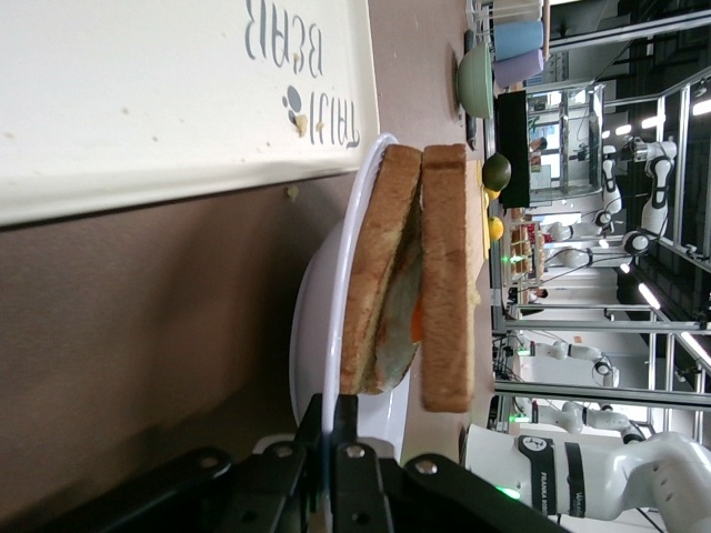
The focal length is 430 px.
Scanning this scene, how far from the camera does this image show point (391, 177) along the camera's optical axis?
0.19m

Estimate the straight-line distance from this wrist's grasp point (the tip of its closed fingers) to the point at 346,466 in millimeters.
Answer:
56

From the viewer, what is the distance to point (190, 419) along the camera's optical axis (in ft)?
0.49

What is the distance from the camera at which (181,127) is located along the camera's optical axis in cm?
14.8

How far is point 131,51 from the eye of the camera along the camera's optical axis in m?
0.13

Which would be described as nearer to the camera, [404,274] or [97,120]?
[97,120]

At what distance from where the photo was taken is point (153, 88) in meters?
0.14

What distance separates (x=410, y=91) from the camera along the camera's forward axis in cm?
46.0

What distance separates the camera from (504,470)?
0.69 meters

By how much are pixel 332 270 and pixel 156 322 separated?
0.216ft

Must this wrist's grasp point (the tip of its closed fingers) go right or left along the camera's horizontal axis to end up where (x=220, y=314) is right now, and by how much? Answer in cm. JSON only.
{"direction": "left", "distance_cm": 4.3}

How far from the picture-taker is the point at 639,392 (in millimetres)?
1291

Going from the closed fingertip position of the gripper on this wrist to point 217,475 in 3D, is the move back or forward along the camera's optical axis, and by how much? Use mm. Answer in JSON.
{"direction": "back", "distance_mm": 58}

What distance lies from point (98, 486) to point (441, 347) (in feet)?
0.37

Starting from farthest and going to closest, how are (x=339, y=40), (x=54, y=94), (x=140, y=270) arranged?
1. (x=339, y=40)
2. (x=140, y=270)
3. (x=54, y=94)

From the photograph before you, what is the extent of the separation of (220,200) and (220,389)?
0.241ft

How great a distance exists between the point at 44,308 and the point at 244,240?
0.09 m

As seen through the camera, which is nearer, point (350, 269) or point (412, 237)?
point (350, 269)

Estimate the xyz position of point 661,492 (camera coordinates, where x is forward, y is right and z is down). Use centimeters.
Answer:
(62.9, 44.5, 32.6)

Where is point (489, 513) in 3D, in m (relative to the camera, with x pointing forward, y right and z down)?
(0.092, 0.028, 0.052)

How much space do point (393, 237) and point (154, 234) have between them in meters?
0.09

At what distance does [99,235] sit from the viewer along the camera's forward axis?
0.12m

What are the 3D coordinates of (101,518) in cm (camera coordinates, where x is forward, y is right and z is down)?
(9.0, -5.4, 5.2)

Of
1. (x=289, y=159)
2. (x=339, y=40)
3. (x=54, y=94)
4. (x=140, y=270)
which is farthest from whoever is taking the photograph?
(x=339, y=40)

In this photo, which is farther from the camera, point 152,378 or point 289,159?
point 289,159

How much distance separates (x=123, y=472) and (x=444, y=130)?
2.067 ft

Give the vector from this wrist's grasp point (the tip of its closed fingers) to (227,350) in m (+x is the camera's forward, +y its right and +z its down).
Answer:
(0.005, -0.042, -0.031)
